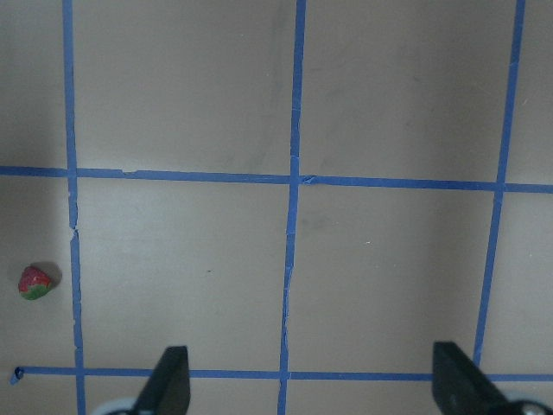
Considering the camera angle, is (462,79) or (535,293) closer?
(462,79)

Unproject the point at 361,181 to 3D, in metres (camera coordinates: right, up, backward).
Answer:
(0.095, 0.032, -0.453)

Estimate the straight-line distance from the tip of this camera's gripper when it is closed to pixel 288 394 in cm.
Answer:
37.2

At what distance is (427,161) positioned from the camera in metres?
0.452

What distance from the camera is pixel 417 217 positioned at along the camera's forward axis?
46.2cm

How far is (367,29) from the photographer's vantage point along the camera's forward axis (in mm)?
428

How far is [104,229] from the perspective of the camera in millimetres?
451

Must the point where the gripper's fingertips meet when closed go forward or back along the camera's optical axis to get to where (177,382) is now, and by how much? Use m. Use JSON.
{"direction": "back", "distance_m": 0.030}

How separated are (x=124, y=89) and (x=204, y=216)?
161 millimetres

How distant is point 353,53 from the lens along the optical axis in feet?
1.415

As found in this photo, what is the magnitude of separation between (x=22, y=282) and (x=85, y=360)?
0.119 meters

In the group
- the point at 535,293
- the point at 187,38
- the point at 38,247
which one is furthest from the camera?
the point at 535,293

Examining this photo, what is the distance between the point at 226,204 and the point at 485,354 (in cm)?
36.6

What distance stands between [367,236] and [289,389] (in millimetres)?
211

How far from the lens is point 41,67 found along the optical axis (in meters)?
0.423

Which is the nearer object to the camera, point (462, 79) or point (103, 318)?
point (462, 79)

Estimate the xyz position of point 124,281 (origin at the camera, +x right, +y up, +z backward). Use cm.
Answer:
(-17.6, -8.3, -46.2)

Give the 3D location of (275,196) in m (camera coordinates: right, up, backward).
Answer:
(-0.003, 0.014, -0.453)

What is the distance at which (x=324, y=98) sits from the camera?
438 millimetres

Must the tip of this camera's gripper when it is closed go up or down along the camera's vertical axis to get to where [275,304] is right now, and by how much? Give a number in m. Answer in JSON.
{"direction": "down", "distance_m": 0.055}

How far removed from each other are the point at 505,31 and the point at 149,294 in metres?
0.492

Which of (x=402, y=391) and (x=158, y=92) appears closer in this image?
(x=158, y=92)

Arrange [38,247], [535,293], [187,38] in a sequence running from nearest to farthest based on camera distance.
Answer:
[187,38] < [38,247] < [535,293]

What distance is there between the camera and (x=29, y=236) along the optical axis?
449mm

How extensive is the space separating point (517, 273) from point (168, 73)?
46.1 cm

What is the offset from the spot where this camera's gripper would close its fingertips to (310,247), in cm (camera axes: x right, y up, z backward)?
(2.6, 1.3, -30.3)

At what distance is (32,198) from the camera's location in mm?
443
